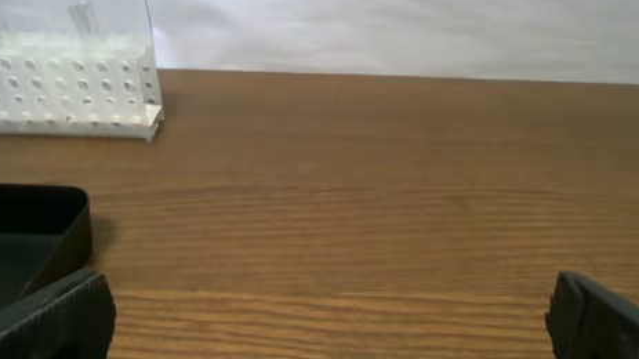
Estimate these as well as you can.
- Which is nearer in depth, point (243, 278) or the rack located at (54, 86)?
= point (243, 278)
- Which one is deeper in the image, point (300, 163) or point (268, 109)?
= point (268, 109)
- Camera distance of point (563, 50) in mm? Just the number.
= 595
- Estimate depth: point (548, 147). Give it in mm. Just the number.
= 479
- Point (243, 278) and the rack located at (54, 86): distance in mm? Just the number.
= 280
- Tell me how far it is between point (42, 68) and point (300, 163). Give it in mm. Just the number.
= 259
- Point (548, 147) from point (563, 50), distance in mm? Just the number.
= 201
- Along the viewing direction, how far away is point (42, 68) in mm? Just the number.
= 424
